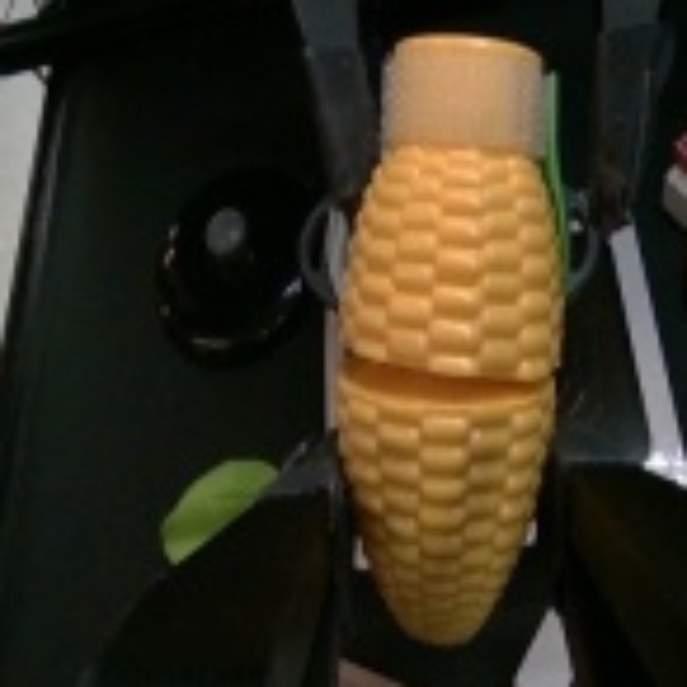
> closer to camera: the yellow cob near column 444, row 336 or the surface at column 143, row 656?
surface at column 143, row 656
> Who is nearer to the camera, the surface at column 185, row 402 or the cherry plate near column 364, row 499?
cherry plate not found
